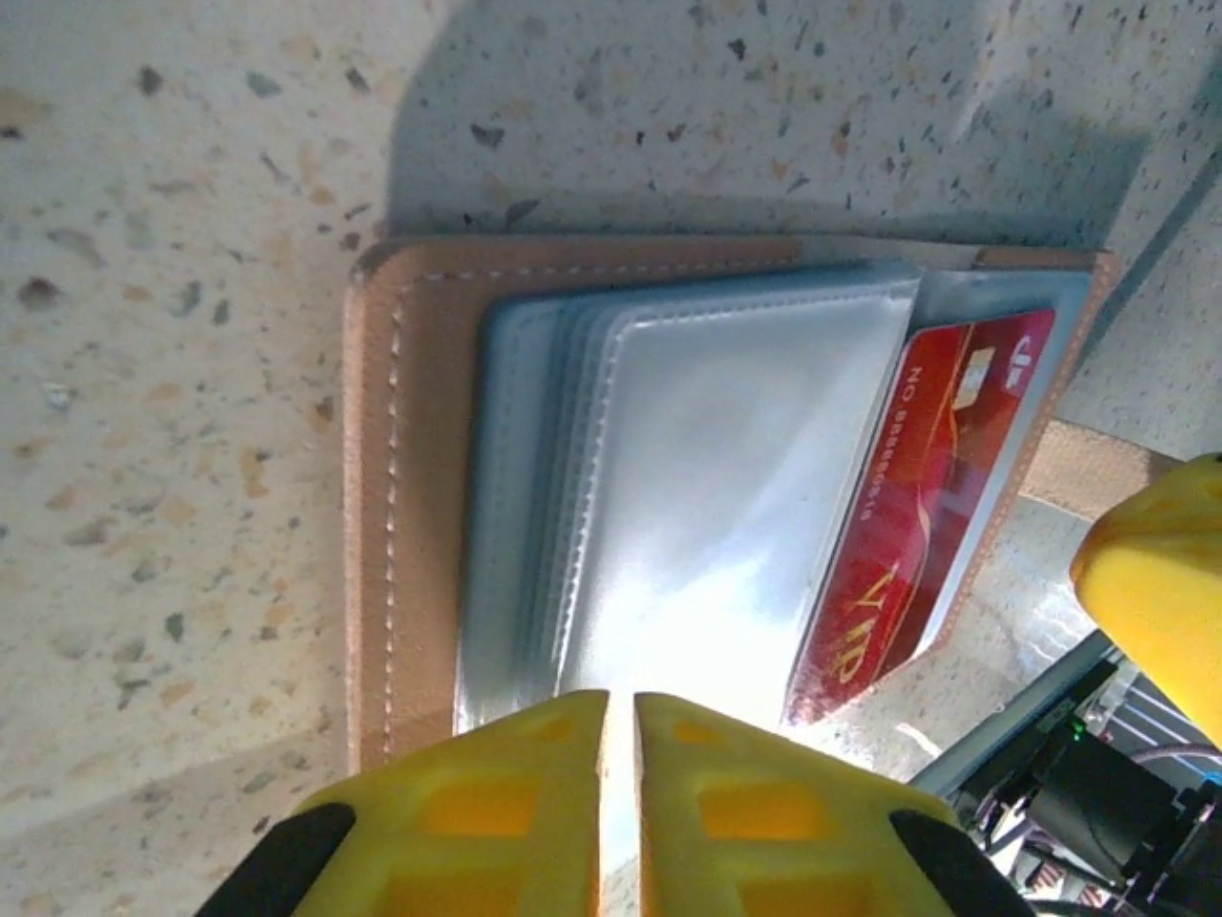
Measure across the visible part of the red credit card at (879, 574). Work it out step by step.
True span ≈ 8.4 cm
Opposite edges: (820, 716), (987, 320)
Span in pixels = √((987 − 820)² + (716 − 320)²) = 430 px
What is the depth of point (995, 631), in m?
0.27
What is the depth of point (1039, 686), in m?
0.38
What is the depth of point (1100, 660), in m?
0.47
